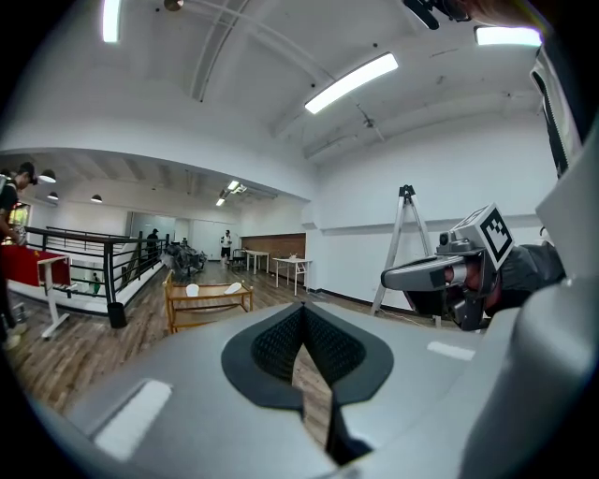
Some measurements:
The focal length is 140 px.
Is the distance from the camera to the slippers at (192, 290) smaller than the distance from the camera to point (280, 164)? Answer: Yep
